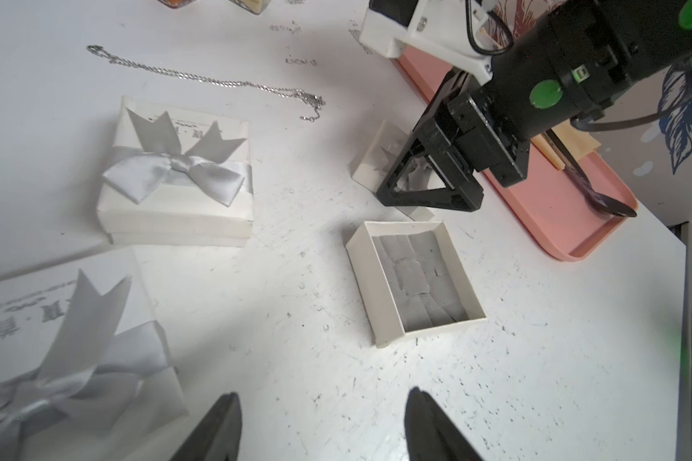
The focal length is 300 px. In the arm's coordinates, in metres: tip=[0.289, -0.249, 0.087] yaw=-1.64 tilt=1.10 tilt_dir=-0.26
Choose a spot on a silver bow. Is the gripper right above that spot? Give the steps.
Silver bow: pixel (138, 174)
Spot straight below the gripper: (271, 422)
Offset right in the image ≈ -0.085 m
Offset up in the image ≈ 0.094 m
Image right, in the arm's axes = (cos(yaw), sin(yaw)) = (cos(-1.64), sin(-1.64)) = (-0.069, -0.998)
Image up, in the arm's axes = (-sin(yaw), cos(yaw)) = (0.998, -0.069)
Move = offset right × image right + offset up × image up = -0.085 × (-0.069, -0.998) + 0.094 × (0.998, -0.069) = (0.100, 0.078) m
Goal = tip + move = (0.289, -0.249) + (0.100, 0.078) = (0.389, -0.171) m
Length of the move = √(0.100² + 0.078²) = 0.127 m
Lined up (within 0.02 m)? 0.127 ≥ 0.02, so no
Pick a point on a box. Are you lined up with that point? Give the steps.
Box: pixel (403, 278)
Spot straight below the gripper: (271, 422)
Offset right in the image ≈ 0.078 m
Offset up in the image ≈ 0.079 m
Image right, in the arm's axes = (cos(yaw), sin(yaw)) = (cos(-1.64), sin(-1.64)) = (-0.069, -0.998)
Image up, in the arm's axes = (-sin(yaw), cos(yaw)) = (0.998, -0.069)
Move = offset right × image right + offset up × image up = 0.078 × (-0.069, -0.998) + 0.079 × (0.998, -0.069) = (0.073, -0.083) m
Goal = tip + move = (0.289, -0.249) + (0.073, -0.083) = (0.362, -0.332) m
Length of the move = √(0.073² + (-0.083)²) = 0.111 m
Lined up (within 0.02 m)? 0.111 ≥ 0.02, so no
